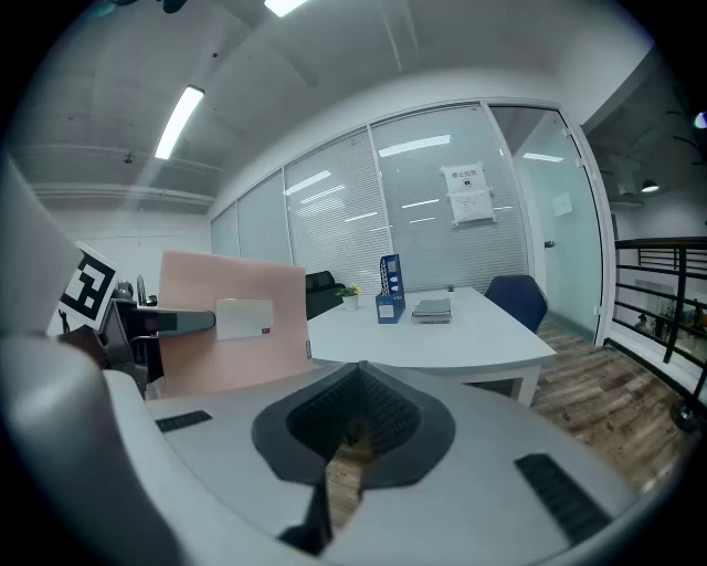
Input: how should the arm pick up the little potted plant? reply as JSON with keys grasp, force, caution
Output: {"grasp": "close on the sides of the pot, not the leaves", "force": "gentle", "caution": "keep it upright and don't bump the pink panel nearby"}
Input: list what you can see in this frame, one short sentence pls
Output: A white table with a blue file holder, a small stack of flat items and a potted plant, plus chairs, a pink panel, a black-and-white marker, glass partitions with blinds, a glass door and a black railing.
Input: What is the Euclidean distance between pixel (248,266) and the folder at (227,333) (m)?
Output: 0.10 meters
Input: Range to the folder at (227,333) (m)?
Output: 0.19 meters
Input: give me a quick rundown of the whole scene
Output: It's an office-type room seen through a wide fisheye lens, with the gripper filling the bottom of the view. Ahead there's a white table against a wall of glass partitions with blinds, and paper notices are taped to the glass. To the right are a glass door, wood-look flooring and a black railing with a drop to another area beyond it.
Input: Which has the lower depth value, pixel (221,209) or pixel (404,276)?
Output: Pixel (404,276)
